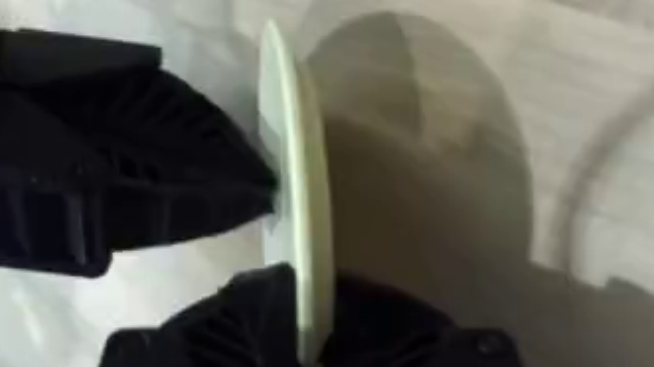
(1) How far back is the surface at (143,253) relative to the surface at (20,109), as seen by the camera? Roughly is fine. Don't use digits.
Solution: thirteen centimetres
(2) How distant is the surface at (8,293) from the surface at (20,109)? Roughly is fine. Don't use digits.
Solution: thirty-one centimetres
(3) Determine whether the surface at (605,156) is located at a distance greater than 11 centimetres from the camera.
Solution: yes
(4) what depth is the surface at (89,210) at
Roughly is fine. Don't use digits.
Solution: twenty centimetres
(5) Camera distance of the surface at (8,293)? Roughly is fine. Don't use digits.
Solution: forty-eight centimetres
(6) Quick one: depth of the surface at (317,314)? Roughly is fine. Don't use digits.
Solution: sixteen centimetres
